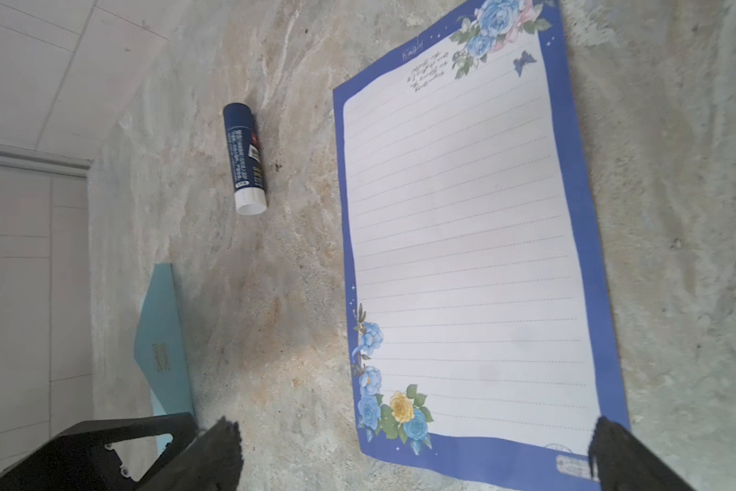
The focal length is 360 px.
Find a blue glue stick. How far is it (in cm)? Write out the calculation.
Location: (241, 131)
Endpoints: (237, 102), (252, 215)
Span in the image = √((252 − 237)² + (215 − 102)²) = 114 px
True span ≈ 10.1 cm
Distance from the camera = focal length × true span ÷ span in the image = 360 × 10.1 ÷ 114 = 31.9 cm
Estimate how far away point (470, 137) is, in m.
0.212
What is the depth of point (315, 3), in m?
0.306
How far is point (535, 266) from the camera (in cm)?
18.5
